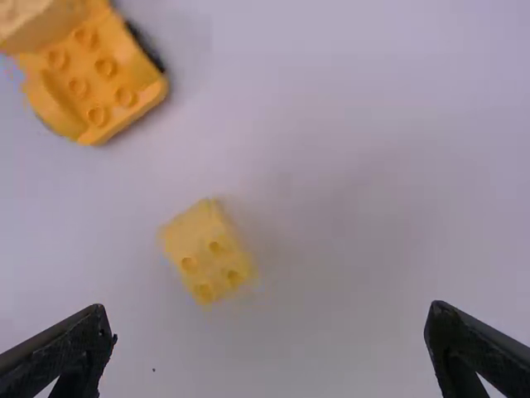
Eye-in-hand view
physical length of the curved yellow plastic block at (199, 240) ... 4.7 cm.
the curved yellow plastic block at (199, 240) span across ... 3.2 cm.
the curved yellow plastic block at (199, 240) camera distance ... 15.9 cm.
